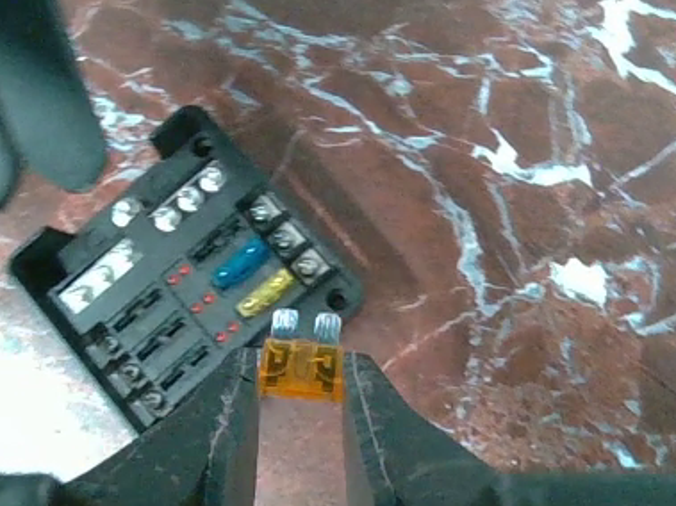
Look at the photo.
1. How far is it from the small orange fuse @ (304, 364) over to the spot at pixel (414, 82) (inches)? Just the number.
5.9
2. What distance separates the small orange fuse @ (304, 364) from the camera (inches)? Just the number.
5.7
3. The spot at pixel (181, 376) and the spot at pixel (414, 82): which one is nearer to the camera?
spot at pixel (181, 376)
